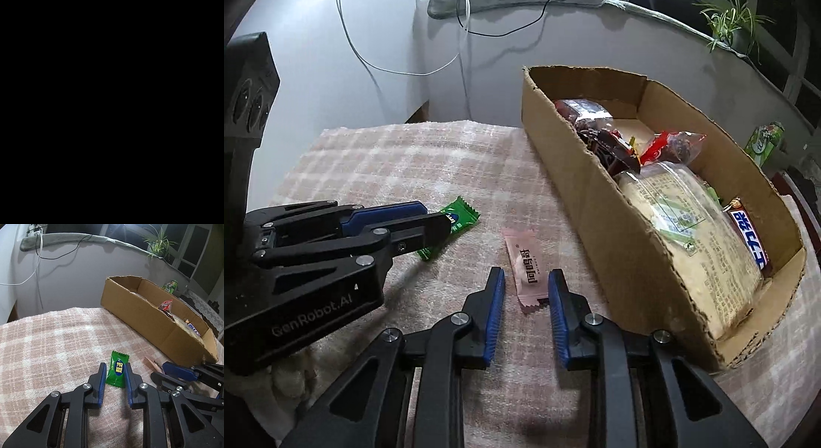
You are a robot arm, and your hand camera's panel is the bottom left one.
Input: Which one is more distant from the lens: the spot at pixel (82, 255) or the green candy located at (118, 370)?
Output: the spot at pixel (82, 255)
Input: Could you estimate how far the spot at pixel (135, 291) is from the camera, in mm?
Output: 302 mm
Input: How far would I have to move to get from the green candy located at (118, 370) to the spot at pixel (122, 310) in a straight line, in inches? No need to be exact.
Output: 4 in
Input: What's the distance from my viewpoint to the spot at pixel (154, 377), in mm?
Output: 128 mm
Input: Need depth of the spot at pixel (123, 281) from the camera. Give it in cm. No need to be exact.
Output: 24 cm
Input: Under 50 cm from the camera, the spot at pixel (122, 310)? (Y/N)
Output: Y
